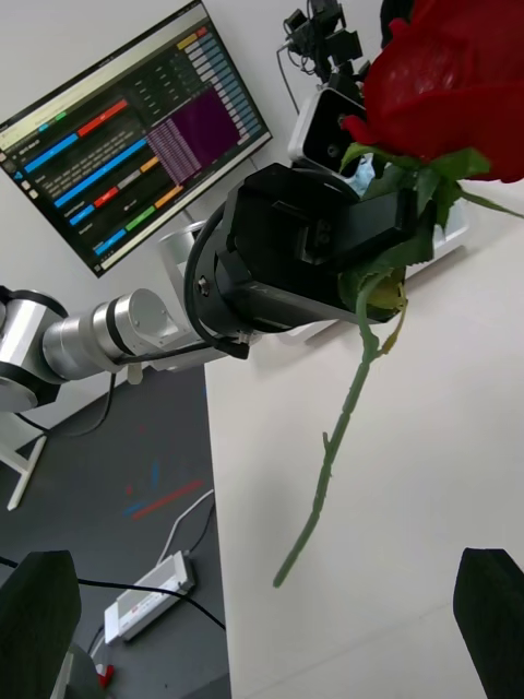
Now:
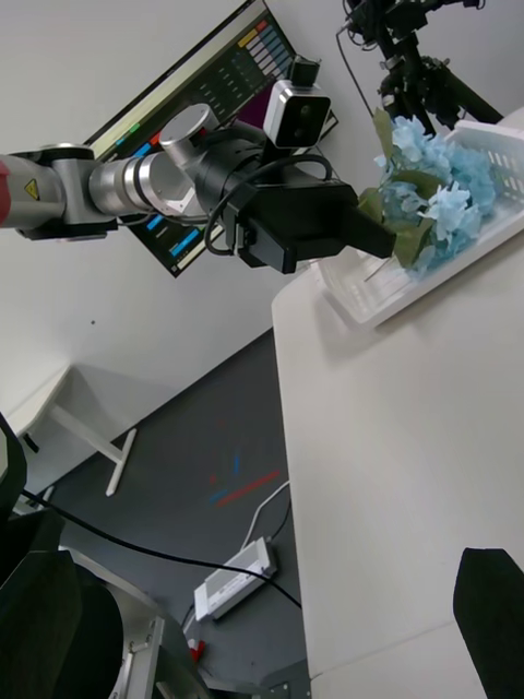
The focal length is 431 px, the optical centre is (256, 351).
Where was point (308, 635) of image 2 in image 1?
[233, 659]
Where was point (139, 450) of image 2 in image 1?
[48, 460]
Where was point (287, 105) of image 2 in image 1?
moved
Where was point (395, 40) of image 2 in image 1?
[333, 66]
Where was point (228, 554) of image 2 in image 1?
[142, 571]
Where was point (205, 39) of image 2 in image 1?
[143, 36]
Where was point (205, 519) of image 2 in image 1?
[119, 533]
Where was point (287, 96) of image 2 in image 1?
moved
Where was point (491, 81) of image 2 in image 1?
hidden
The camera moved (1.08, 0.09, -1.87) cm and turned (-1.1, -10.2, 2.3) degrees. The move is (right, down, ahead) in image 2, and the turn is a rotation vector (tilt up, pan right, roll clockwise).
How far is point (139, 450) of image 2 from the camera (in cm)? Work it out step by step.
Same point in image 1: (48, 460)
Lens distortion: small
Without the rotation = (48, 460) rotated by (1.1, 10.2, -2.3) degrees = (141, 451)
Parallax in x = 141 - 139 = 2 px, too small to triangulate
Depth ~ 295.1 cm
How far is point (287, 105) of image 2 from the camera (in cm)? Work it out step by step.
Same point in image 1: it moved, so can't triangulate
Depth ~ 31.5 cm
